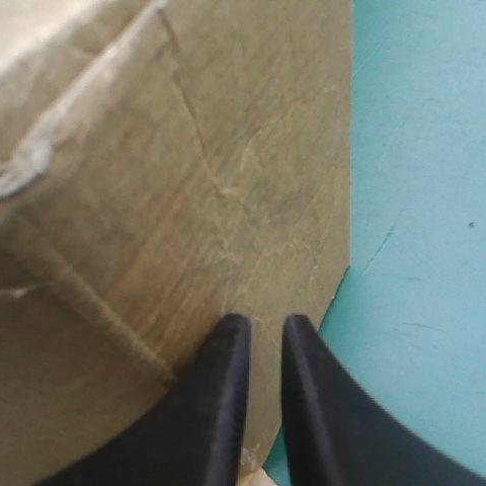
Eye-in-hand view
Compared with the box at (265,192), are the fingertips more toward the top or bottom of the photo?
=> bottom
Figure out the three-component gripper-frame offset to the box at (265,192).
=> 0.0 cm to the right, 3.7 cm up, 1.2 cm forward
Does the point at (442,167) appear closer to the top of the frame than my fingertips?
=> yes
